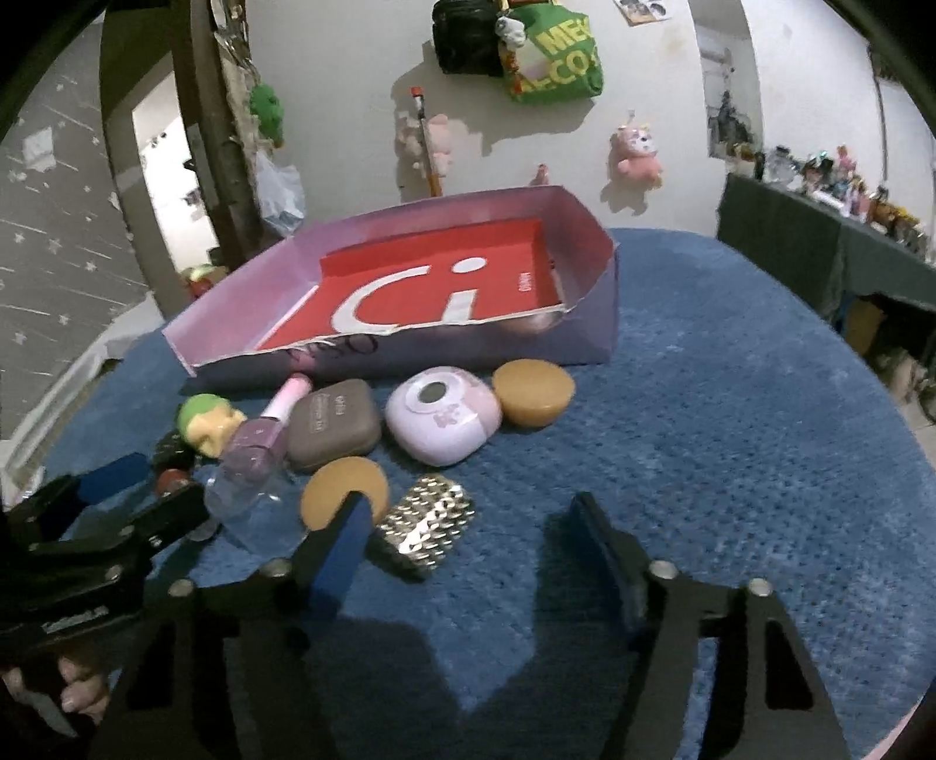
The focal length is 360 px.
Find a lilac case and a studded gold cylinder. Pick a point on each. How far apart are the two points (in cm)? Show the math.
Lilac case: pixel (441, 417), depth ~ 14.3 cm
Studded gold cylinder: pixel (427, 525), depth ~ 10.9 cm
Difference in the image plane ~ 3.3 cm
Depth difference = 14.3 - 10.9 = 3.4 cm
Distance = sqrt(difference in the image plane**2 + depth difference**2) = sqrt(3.3**2 + 3.4**2) = 4.7 cm
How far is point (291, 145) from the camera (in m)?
1.039
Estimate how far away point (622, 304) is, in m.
0.237
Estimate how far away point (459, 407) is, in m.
0.145
